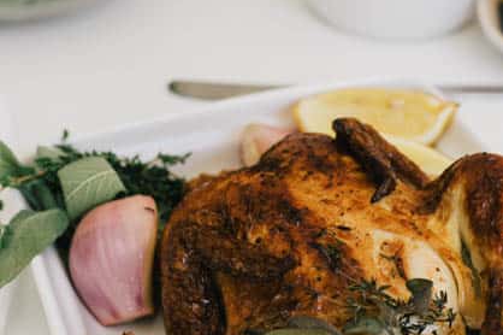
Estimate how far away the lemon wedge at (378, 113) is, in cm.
63.8
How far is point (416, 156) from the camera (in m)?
0.607
